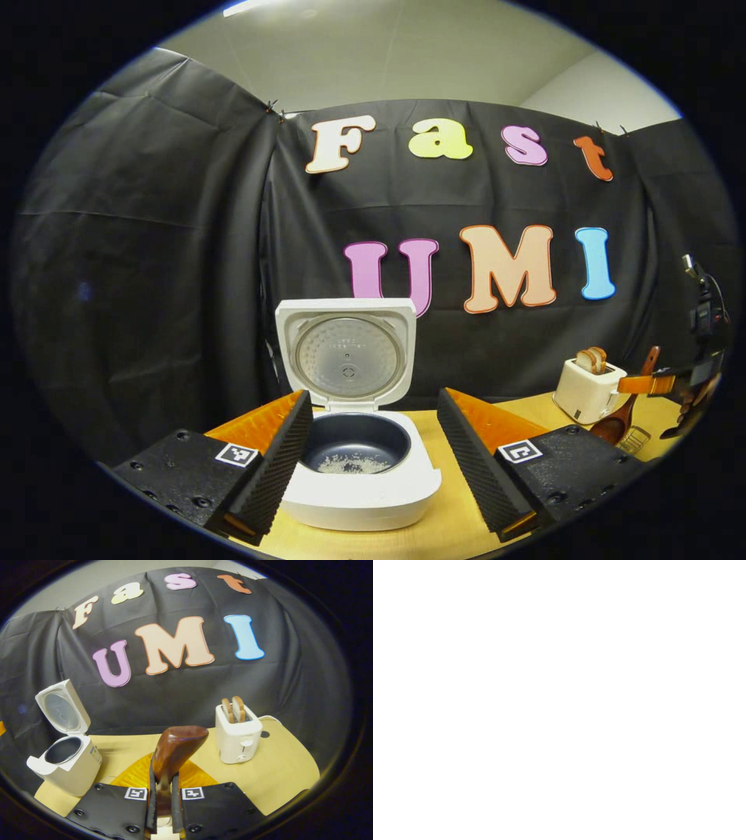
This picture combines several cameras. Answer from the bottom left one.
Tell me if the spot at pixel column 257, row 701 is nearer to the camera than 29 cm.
no
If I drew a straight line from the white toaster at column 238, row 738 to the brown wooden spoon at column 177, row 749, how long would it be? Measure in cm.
31.8
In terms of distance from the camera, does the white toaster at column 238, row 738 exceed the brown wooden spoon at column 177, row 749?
yes
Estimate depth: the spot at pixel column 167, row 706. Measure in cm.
70.9
